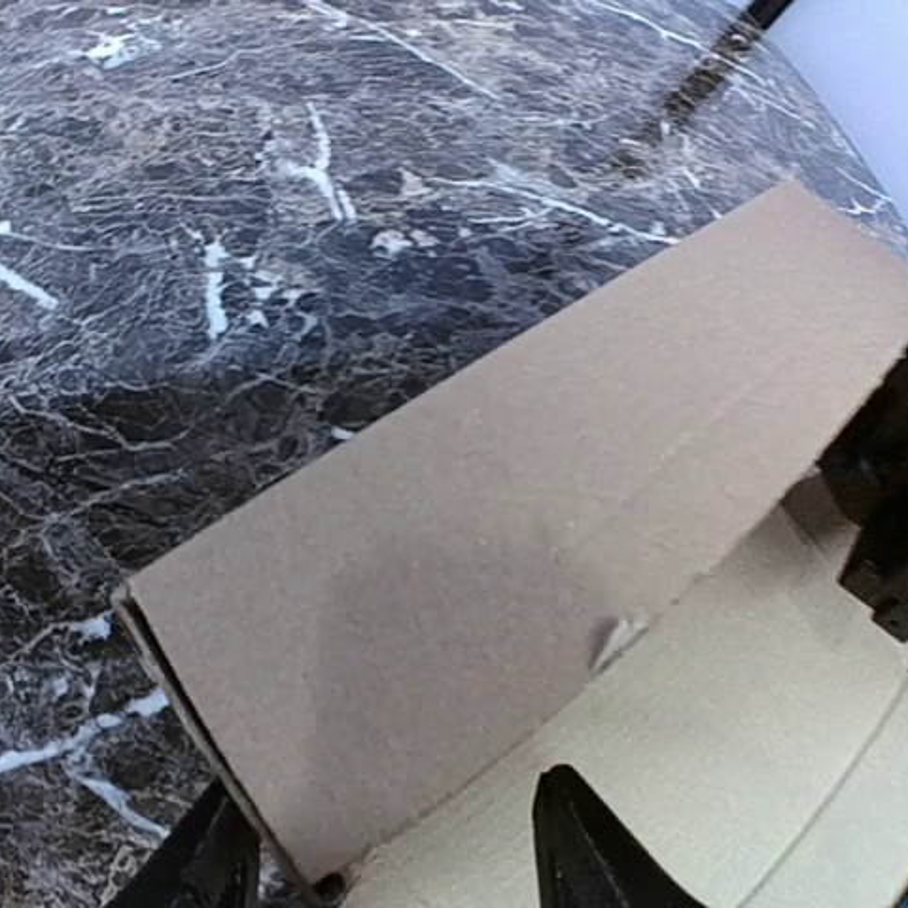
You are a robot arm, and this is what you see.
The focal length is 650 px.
### what's the in-plane offset to the cardboard at (371, 638) from the tool tip's line
Report lengths in inches. Format: JSON Count left and up as positive.
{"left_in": 0.2, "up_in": 1.3}

